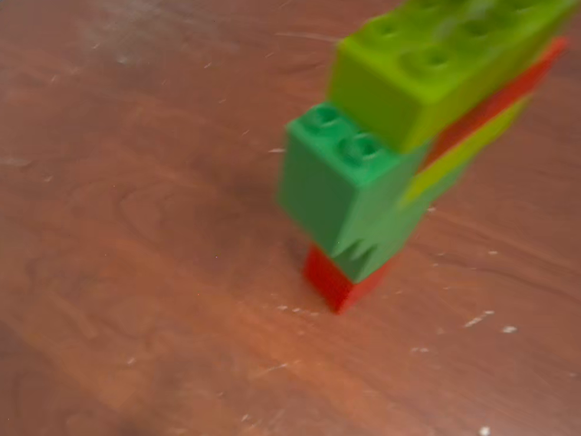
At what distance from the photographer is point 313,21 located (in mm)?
398

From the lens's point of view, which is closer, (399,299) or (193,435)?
(193,435)

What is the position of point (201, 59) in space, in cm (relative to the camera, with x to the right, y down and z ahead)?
(-8.3, -13.4, 35.9)

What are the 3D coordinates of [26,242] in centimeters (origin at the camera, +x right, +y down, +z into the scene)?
(-18.4, 1.6, 24.2)

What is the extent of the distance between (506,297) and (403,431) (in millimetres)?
99

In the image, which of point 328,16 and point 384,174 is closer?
point 384,174

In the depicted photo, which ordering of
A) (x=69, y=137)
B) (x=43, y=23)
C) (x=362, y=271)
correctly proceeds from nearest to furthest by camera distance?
(x=362, y=271) < (x=69, y=137) < (x=43, y=23)

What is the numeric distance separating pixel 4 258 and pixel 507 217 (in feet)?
1.092

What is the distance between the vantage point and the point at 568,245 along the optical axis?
290 mm

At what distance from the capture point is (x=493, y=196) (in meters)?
0.304

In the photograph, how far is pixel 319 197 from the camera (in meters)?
0.157

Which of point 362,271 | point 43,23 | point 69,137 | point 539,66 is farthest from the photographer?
point 43,23

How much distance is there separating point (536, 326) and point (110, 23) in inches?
16.29

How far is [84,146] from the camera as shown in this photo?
0.964ft

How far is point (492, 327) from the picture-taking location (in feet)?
0.833

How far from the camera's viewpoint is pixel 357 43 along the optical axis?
0.142m

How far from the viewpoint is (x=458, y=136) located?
17.1 centimetres

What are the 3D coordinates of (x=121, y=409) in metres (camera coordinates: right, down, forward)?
(-0.092, 0.099, 0.196)

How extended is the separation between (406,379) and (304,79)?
23.1 centimetres

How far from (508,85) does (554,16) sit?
22 millimetres

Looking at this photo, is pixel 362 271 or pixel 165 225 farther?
pixel 165 225

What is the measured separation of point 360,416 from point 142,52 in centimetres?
33.2

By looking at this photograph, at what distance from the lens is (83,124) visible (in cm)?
30.6
